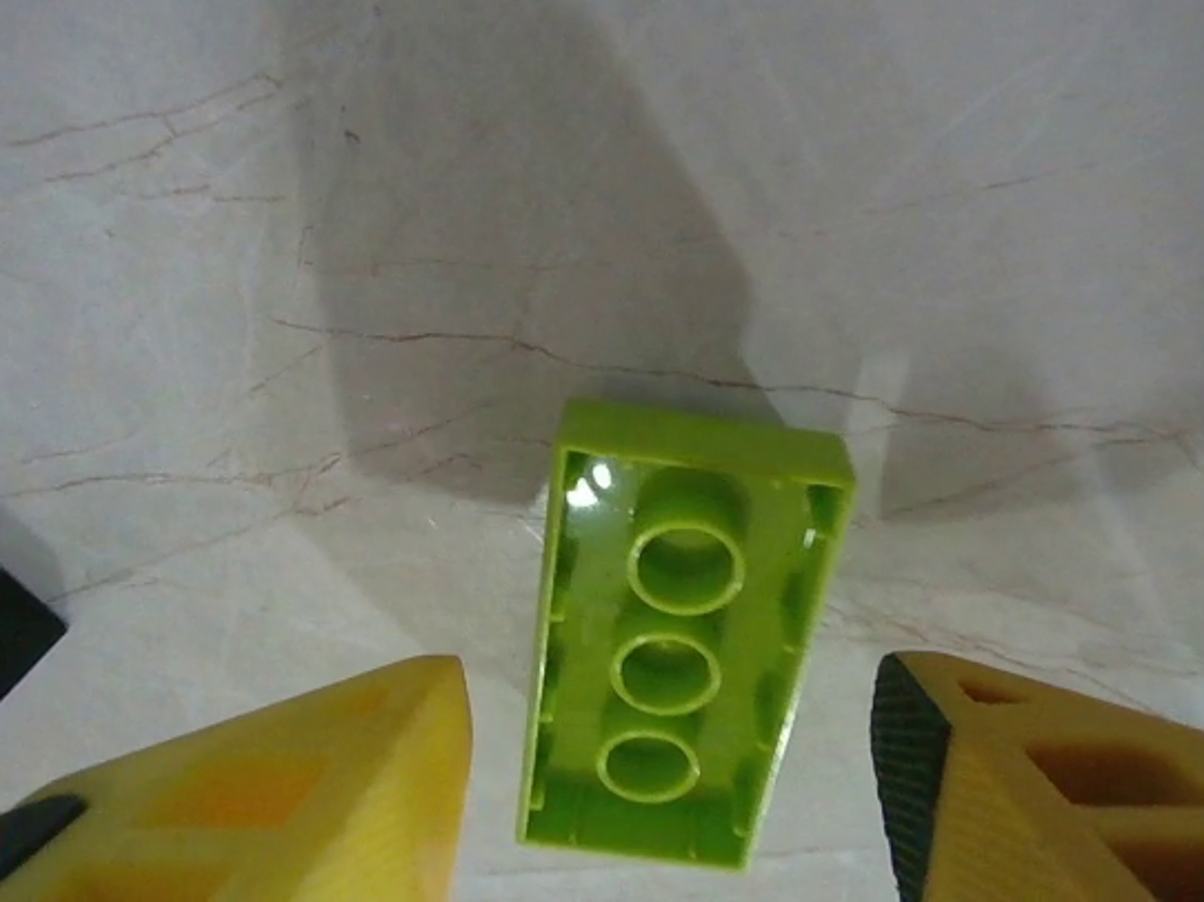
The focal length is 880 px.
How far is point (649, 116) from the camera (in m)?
0.088
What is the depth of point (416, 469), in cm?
10.8
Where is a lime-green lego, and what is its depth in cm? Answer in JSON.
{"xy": [691, 525], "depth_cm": 9.4}
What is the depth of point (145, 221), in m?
0.095
